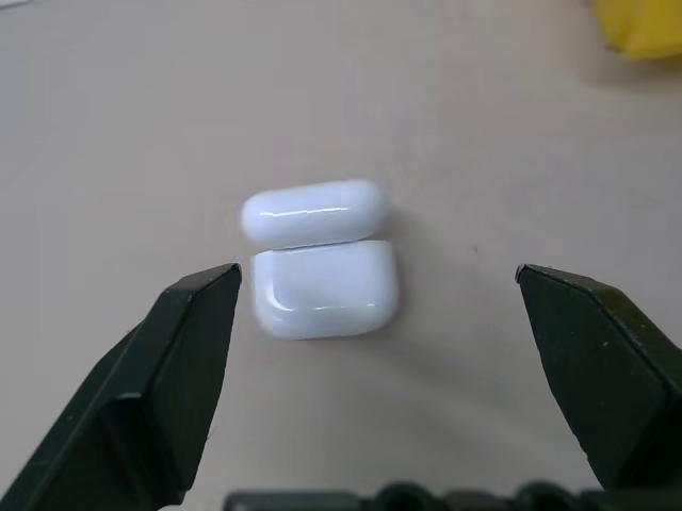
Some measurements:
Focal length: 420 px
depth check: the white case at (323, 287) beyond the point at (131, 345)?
yes
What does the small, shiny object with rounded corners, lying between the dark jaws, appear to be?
An earbud charging case
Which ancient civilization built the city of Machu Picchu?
Machu Picchu was built by the Inca civilization.
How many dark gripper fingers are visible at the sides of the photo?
Two fingers
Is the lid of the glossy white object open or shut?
The lid is open.
